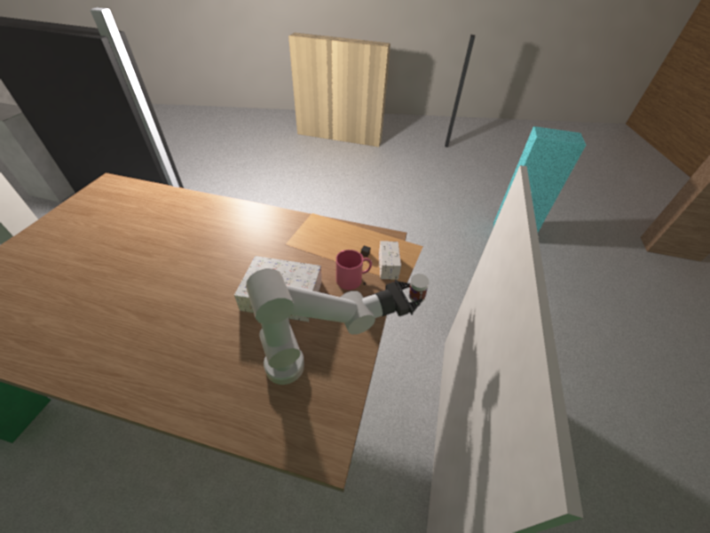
**Camera distance of the box located at (x=390, y=260)? No need to be exact.**
approximately 1171 mm

**Between the mug located at (x=350, y=275) and pixel (x=8, y=314), how far is it? No need to be exact.**
approximately 1058 mm

**i need the depth for the bottle located at (x=418, y=287)
No need to be exact.**
approximately 940 mm

**Do you think pixel (x=343, y=262) or pixel (x=469, y=438) is closer to the camera?**
pixel (x=469, y=438)

